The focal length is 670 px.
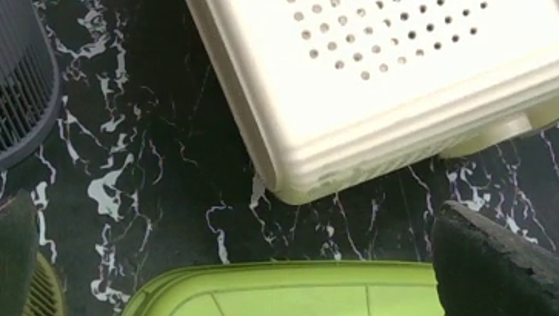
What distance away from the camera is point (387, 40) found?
335 mm

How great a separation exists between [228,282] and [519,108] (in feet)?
0.711

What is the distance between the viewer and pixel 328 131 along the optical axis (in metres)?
0.329

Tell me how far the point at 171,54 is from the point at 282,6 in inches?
11.35

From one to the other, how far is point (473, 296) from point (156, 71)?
49.7 cm

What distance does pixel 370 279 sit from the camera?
0.468 m

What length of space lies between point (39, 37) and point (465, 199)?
1.242 feet

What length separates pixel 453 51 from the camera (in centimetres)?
33.8

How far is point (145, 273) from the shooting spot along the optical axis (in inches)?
20.57

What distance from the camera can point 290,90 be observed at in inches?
12.95

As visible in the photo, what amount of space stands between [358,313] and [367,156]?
162 millimetres

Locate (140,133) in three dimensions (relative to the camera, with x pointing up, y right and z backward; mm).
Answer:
(22, -119, -567)

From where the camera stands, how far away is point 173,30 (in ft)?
2.007

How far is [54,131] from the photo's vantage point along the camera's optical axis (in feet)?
1.819

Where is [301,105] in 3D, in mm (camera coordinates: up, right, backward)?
(26, 10, -329)

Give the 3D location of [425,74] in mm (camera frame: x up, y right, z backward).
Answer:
(42, 73, -336)

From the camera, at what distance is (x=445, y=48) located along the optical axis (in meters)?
0.338

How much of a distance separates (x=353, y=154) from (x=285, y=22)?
0.074 metres
